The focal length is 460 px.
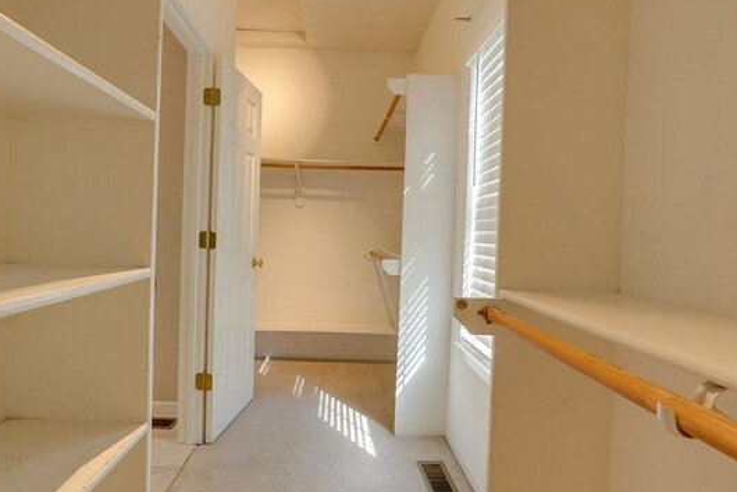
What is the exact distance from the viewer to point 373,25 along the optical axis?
3.43m

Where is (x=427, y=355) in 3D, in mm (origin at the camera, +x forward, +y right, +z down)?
(2528, 316, 594)

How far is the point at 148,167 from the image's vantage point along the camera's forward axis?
1109 millimetres

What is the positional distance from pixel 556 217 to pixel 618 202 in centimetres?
16

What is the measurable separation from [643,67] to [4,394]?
173 cm

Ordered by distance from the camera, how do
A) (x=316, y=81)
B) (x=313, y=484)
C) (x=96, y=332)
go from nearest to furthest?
(x=96, y=332), (x=313, y=484), (x=316, y=81)

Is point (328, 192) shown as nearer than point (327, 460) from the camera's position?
No

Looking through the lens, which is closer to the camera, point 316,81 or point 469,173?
point 469,173

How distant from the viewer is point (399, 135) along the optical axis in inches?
154

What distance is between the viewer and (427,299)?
8.27 ft

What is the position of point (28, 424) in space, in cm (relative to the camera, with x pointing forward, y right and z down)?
(105, -82, 43)

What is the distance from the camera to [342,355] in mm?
3927

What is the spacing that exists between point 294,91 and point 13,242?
10.3ft

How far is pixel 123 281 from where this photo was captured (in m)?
0.95

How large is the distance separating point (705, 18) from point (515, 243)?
1.92 ft

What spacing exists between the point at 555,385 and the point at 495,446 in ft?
0.69

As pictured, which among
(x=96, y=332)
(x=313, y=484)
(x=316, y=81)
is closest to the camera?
(x=96, y=332)

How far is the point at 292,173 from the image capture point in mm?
3897

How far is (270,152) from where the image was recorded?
3891 mm

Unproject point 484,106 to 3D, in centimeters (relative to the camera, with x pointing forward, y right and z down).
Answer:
(219, 54, -66)

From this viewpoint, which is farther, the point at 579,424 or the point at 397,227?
the point at 397,227

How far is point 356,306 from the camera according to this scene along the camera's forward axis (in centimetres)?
397

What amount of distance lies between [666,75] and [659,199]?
27cm
